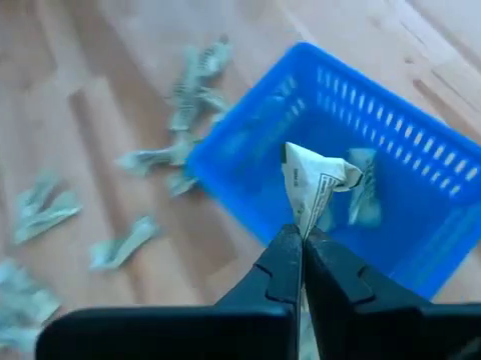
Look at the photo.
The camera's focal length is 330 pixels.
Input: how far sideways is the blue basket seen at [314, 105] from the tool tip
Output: Right: 0.7 in
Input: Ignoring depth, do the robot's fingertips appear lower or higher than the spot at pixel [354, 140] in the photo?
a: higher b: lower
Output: b
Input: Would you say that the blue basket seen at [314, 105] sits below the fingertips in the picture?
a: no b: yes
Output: a
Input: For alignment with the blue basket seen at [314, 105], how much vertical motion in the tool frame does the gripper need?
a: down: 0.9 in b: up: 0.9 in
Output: b
